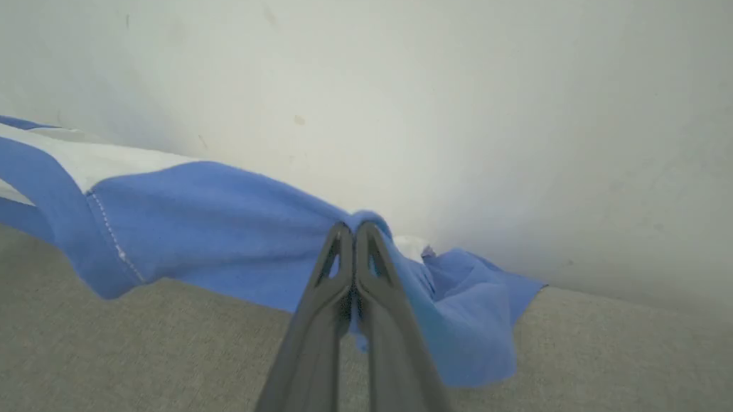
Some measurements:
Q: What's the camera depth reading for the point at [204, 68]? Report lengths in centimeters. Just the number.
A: 29.1
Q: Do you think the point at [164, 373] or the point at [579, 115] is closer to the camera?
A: point at [164, 373]
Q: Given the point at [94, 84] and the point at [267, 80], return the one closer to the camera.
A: point at [267, 80]
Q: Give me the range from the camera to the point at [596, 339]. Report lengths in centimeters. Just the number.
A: 23.3
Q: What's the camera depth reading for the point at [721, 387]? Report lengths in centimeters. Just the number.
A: 21.2
